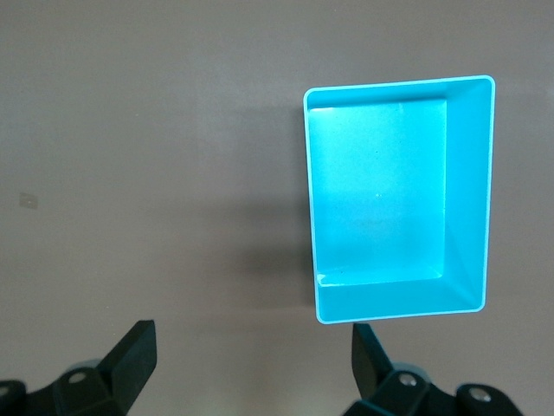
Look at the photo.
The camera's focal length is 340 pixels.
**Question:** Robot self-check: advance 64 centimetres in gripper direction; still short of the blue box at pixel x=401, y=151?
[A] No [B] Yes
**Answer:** [A] No

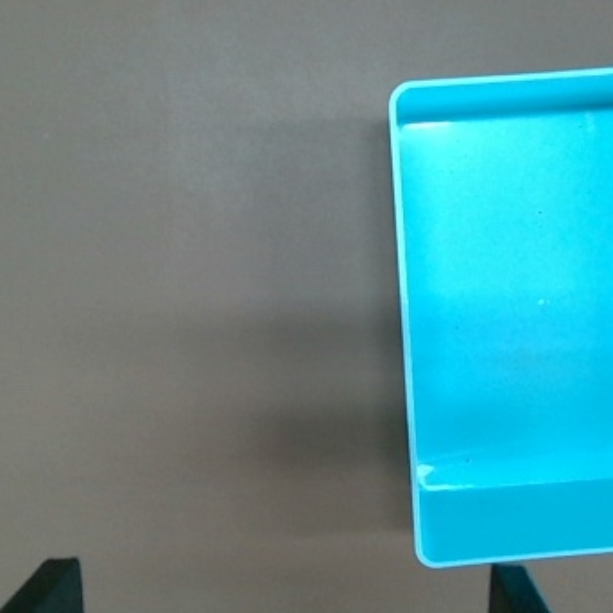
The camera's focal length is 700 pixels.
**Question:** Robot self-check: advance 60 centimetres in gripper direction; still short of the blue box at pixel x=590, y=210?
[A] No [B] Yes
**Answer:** [A] No

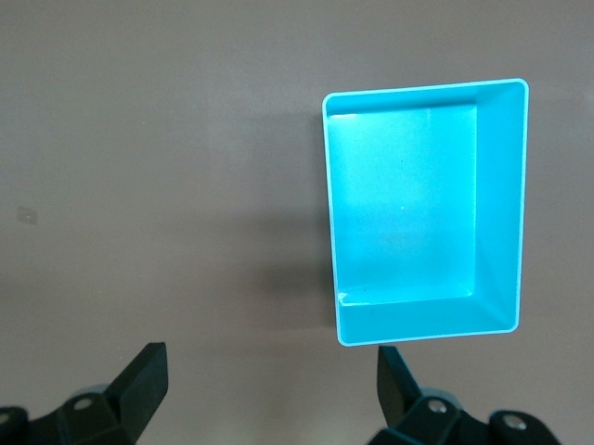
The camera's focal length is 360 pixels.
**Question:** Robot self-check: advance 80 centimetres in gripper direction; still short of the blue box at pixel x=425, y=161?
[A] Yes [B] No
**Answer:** [B] No

